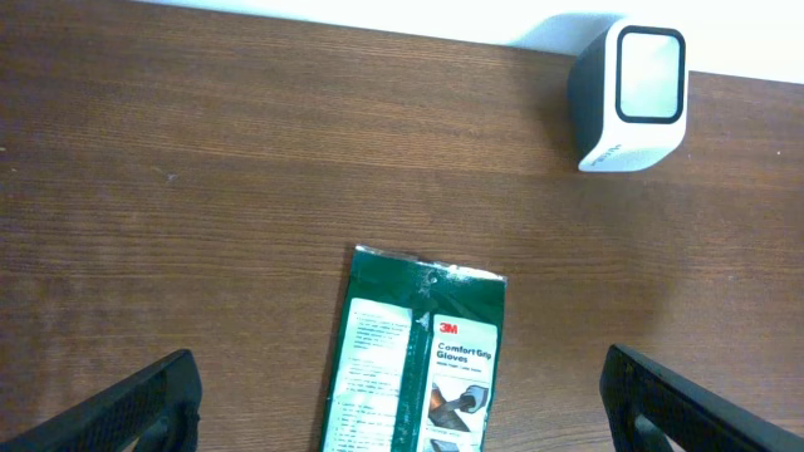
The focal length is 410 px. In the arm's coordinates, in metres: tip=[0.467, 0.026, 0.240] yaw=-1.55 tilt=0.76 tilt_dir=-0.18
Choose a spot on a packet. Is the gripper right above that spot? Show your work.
Packet: at (420, 334)
Going straight down, the gripper lands at: (345, 353)
Gap right in the picture ≈ 0.062 m
Gap up in the picture ≈ 0.016 m
Picture right, in the arm's axes = (cos(yaw), sin(yaw)) = (cos(-1.55), sin(-1.55)) = (0.021, -1.000)
Picture up, in the arm's axes = (-sin(yaw), cos(yaw)) = (1.000, 0.021)
Move = gap right × picture right + gap up × picture up = 0.062 × (0.021, -1.000) + 0.016 × (1.000, 0.021) = (0.017, -0.062) m
New position = tip + move = (0.467, 0.026) + (0.017, -0.062) = (0.484, -0.036) m
Distance to move = √(0.017² + (-0.062)²) = 0.064 m
Lined up (within 0.02 m)? 0.064 ≥ 0.02, so no
